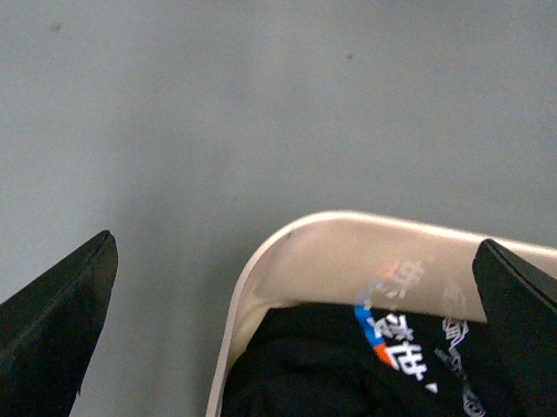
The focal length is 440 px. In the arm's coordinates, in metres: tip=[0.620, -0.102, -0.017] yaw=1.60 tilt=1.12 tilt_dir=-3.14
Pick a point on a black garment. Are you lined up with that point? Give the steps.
Black garment: at (310, 369)
Going straight down, the gripper lands at: (241, 391)
Error right in the picture ~ 0.053 m
Error up in the picture ~ 0.018 m
Picture right, in the arm's axes = (cos(yaw), sin(yaw)) = (cos(1.60), sin(1.60)) = (-0.029, 1.000)
Picture up, in the arm's axes = (-sin(yaw), cos(yaw)) = (-1.000, -0.029)
Move = error right * picture right + error up * picture up = 0.053 * (-0.029, 1.000) + 0.018 * (-1.000, -0.029) = (-0.020, 0.052) m
New position = tip + move = (0.620, -0.102) + (-0.020, 0.052) = (0.600, -0.050) m
Distance to move = sqrt((-0.020)**2 + 0.052**2) = 0.056 m
Lined up (within 0.02 m)? 0.056 >= 0.02, so no
